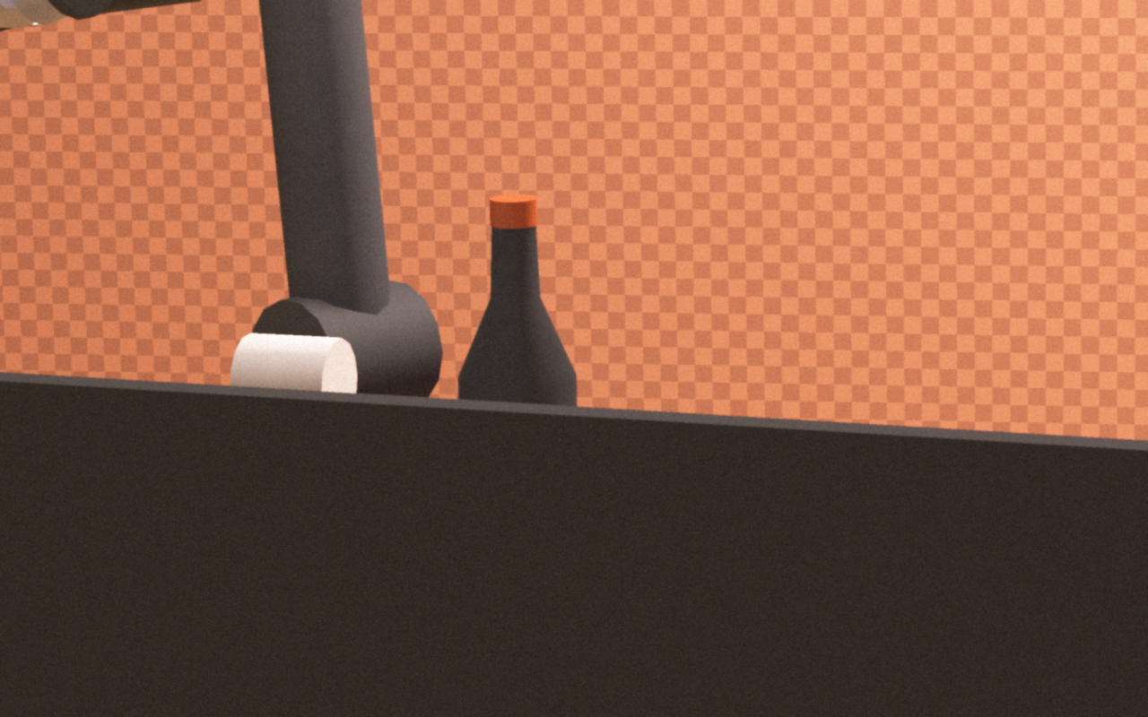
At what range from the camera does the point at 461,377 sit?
298.6 cm

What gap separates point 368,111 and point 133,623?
33.58 inches

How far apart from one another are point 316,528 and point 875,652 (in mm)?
277

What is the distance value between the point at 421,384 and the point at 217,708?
85.2cm

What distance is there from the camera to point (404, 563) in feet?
7.20

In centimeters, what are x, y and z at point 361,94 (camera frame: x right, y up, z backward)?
(-13.7, 17.1, -304.8)

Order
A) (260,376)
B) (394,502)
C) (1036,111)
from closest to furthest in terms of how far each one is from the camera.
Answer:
(394,502) → (260,376) → (1036,111)

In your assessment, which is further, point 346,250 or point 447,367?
point 447,367

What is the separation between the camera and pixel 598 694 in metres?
2.17

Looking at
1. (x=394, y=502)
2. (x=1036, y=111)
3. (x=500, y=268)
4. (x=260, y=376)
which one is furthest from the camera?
(x=1036, y=111)

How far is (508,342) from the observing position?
2.97 meters

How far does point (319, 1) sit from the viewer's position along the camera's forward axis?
9.925 feet

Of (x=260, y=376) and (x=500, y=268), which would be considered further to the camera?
(x=500, y=268)

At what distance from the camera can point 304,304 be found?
3.04 metres

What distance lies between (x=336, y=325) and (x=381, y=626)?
84.2 cm

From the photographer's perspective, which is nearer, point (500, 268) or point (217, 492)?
point (217, 492)

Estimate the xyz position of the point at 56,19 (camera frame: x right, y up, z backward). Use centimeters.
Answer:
(-35.9, 23.6, -326.8)

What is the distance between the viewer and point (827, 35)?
16.473 feet

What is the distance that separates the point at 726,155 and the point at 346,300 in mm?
2051

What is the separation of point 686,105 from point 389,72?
32.8 centimetres

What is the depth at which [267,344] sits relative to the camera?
2.74 metres

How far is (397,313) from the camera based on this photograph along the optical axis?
10.070ft

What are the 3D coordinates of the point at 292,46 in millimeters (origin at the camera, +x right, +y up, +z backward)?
(-181, 201, -3030)
